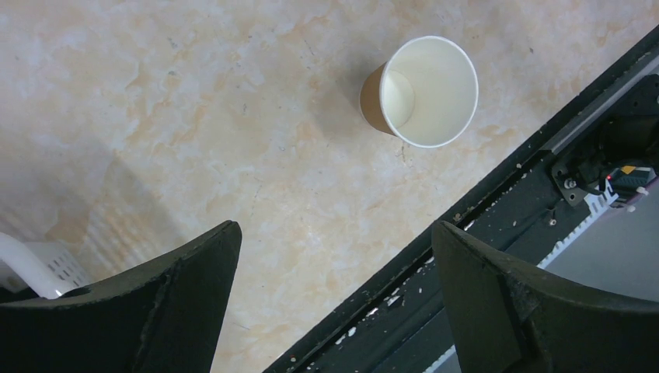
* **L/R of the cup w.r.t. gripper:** right
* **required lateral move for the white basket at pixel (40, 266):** left
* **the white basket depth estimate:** 20.8 cm
